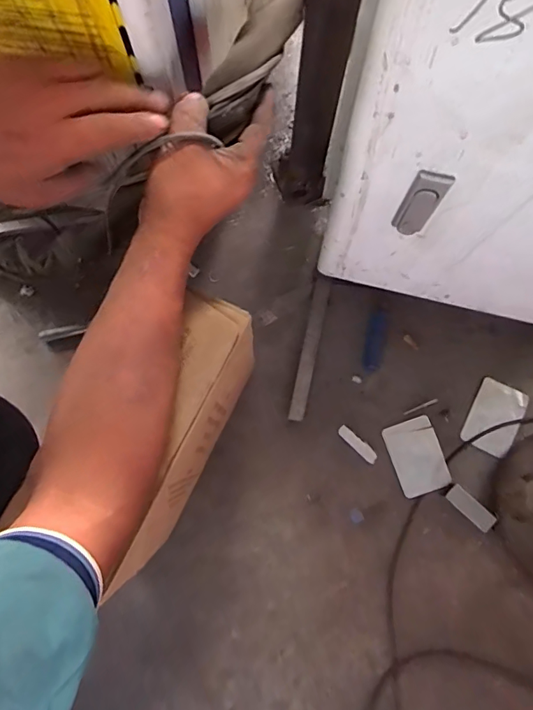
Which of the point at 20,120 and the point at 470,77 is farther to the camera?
the point at 20,120

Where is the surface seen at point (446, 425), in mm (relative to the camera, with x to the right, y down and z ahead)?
(257, 100, 664)

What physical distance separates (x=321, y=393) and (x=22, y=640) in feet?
1.603

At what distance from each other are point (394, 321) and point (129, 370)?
466 mm

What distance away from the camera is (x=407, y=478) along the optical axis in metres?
0.640

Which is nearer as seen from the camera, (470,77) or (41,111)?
(470,77)

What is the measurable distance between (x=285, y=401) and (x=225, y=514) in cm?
18.3

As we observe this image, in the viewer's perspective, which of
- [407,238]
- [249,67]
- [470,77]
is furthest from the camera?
[407,238]

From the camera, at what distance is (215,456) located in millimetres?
675

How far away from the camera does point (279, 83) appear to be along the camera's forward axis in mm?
786

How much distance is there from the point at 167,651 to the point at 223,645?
0.075m

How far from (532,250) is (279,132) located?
1.589 feet

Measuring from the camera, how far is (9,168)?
1.068 feet

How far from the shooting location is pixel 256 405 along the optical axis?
668mm

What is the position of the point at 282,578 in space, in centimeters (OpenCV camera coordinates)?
(2.2, 30.7, 64.1)

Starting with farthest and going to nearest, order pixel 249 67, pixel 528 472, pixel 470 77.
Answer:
pixel 528 472, pixel 249 67, pixel 470 77

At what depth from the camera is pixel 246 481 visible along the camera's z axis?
66.5 cm

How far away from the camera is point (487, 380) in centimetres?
68.2

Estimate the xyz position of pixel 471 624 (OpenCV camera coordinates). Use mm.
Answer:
(274, 360, 622)

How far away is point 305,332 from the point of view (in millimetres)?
671

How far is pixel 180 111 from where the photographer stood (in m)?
0.355

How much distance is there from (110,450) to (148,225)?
0.567 feet
